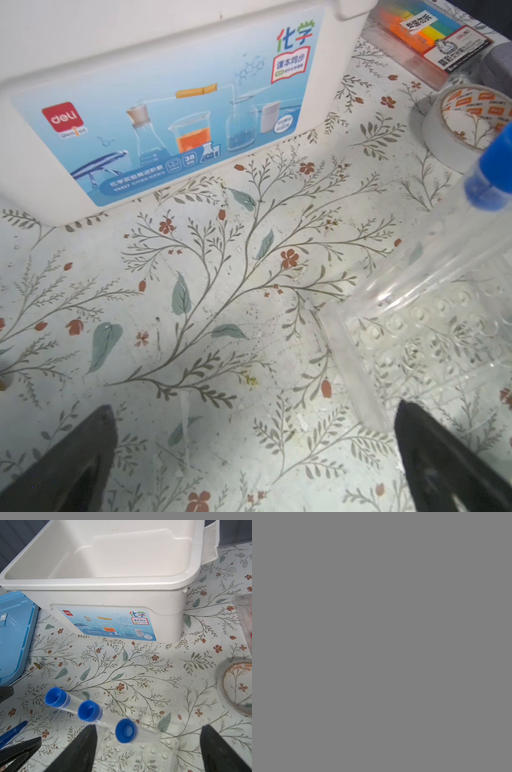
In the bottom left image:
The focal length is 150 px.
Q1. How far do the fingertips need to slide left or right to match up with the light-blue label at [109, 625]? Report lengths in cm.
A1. left by 7.4 cm

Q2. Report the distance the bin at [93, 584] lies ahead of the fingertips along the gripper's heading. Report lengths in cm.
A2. 14.6 cm

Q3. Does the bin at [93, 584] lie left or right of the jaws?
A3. left

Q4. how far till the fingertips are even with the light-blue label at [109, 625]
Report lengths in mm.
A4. 224 mm

